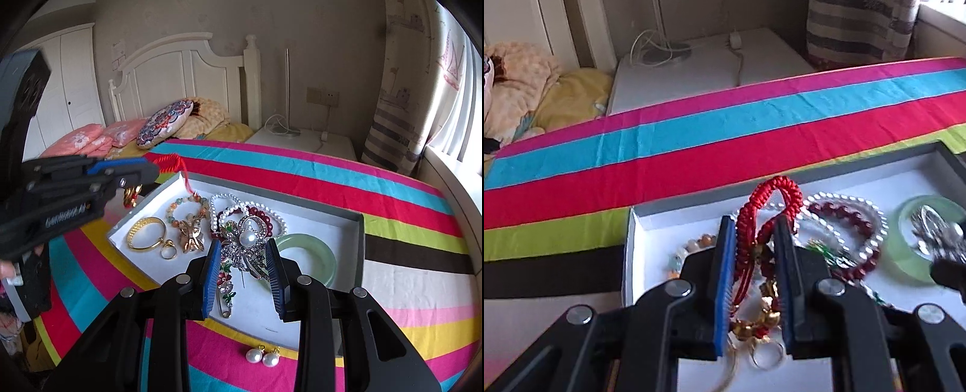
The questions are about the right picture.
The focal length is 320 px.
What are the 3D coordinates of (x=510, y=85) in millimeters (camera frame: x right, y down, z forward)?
(-601, -271, 712)

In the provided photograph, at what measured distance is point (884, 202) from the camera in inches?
10.19

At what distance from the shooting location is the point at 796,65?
2.503ft

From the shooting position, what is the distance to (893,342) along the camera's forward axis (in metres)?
0.068

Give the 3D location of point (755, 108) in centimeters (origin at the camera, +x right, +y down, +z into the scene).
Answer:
(3.7, -10.6, 38.5)

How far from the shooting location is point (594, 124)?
407 mm

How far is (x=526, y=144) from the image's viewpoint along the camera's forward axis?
1.298 feet

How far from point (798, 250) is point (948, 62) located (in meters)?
0.548

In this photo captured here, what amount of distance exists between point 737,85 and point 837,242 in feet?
1.832

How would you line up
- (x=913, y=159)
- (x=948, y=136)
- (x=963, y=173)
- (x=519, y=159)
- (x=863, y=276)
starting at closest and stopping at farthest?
(x=863, y=276)
(x=963, y=173)
(x=913, y=159)
(x=948, y=136)
(x=519, y=159)

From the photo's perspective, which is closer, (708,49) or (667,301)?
(667,301)

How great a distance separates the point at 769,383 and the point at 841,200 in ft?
0.514

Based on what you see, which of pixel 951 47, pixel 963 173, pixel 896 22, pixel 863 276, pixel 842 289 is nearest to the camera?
pixel 842 289

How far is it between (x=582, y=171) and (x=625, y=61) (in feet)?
2.291

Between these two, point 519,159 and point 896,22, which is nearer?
point 519,159

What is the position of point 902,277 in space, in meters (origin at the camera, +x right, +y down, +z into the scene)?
(0.128, 0.065, 0.210)

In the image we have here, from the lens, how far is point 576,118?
2.381ft

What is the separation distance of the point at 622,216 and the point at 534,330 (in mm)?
134

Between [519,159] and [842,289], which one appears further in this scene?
[519,159]

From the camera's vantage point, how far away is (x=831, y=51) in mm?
747

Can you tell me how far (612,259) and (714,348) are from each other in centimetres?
21.0

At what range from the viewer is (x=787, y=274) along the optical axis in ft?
0.292

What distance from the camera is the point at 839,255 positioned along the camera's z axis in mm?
224
